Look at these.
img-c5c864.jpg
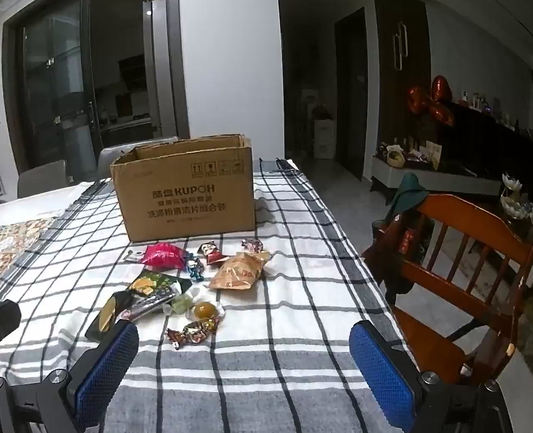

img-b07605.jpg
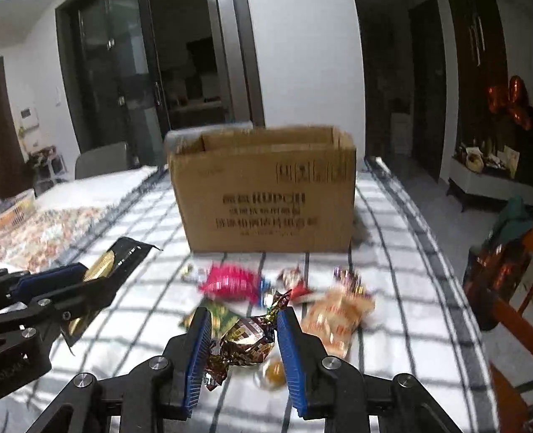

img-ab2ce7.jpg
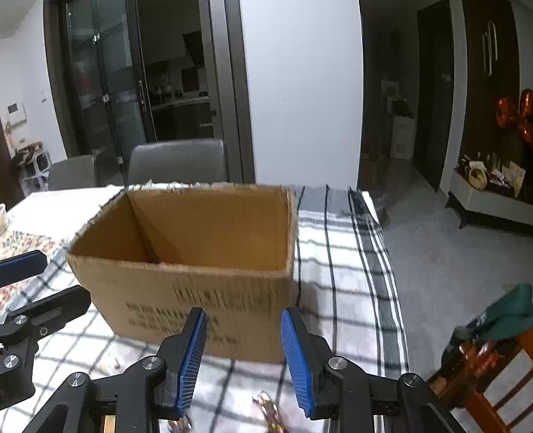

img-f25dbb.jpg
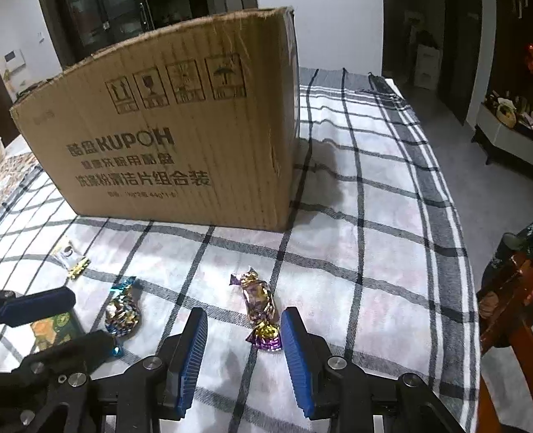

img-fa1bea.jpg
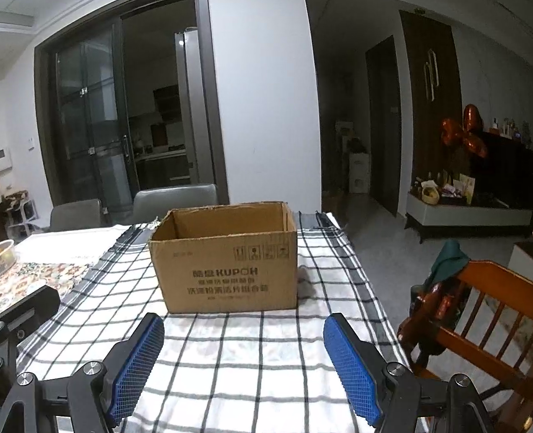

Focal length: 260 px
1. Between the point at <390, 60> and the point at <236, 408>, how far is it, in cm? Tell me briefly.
Around 323.2 centimetres, point to point.
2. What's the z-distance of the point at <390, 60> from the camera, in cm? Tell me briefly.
It's about 229.5 centimetres away.
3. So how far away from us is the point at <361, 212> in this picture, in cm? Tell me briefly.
293.4 centimetres, roughly.
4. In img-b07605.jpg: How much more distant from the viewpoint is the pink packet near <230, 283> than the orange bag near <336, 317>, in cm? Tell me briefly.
5.8 centimetres, approximately.
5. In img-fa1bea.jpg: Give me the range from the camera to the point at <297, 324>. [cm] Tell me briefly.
It's roughly 39.4 centimetres from the lens.
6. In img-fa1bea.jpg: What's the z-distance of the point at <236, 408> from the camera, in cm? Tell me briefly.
Around 25.0 centimetres.
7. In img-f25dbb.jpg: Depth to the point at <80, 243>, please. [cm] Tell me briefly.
21.0 centimetres from the camera.
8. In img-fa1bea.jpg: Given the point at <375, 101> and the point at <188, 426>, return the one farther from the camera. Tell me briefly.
The point at <375, 101> is the farther one.
